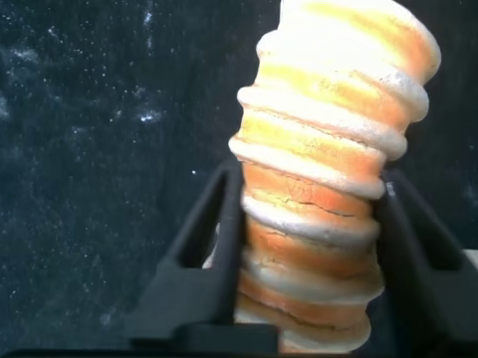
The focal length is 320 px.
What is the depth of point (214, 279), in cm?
8.5
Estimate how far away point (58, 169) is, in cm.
12.7
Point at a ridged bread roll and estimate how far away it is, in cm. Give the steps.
Pixel: (329, 149)
Edge pixels: (230, 149), (385, 187)
Apparent span = √((385 − 230)² + (187 − 149)²) = 160 px
Actual span ≈ 5.5 cm
Distance = focal length × actual span / apparent span = 320 × 5.5 / 160 = 11.0 cm
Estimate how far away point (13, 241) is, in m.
0.13
